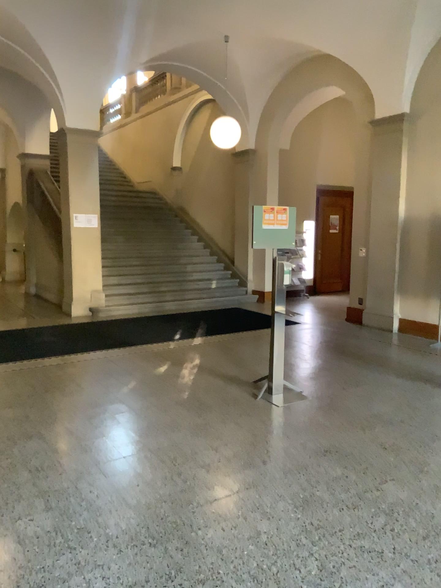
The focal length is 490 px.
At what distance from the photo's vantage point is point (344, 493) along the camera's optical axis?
2.96m

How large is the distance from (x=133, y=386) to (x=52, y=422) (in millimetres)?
1089

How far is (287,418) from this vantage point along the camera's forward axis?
4125 millimetres

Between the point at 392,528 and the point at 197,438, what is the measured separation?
1.54 m

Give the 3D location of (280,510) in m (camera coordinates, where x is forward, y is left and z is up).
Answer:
(2.78, -0.34, -1.26)

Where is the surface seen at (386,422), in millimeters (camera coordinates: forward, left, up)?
(4047, -1372, -1114)

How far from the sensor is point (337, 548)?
8.07 feet

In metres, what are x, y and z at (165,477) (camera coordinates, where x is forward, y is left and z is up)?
(3.11, 0.34, -1.21)

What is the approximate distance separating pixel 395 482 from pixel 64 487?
80.8 inches

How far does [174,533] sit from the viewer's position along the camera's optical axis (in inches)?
101

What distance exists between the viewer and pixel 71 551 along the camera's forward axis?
2.39 m

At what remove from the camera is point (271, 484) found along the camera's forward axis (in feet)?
10.0

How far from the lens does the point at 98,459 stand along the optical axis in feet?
10.9

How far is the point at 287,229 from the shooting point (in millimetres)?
4660

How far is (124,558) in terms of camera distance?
7.74 ft
